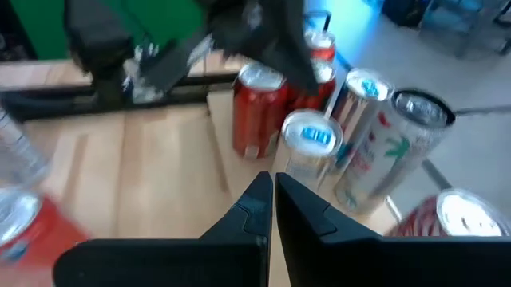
Q: Which is it for the slim silver can at (413, 120) to reach the red cola can at (320, 40): farther from the camera, or closer to it?
a) farther b) closer
A: a
Q: Judging by the image, which way, down or up, should the slim silver can at (413, 120) go to reach the red cola can at (320, 40)?
a) down b) up
A: b
Q: if the fingers only open to 0.1 metres, is the slim silver can at (413, 120) too wide for them?
a) No b) Yes
A: a
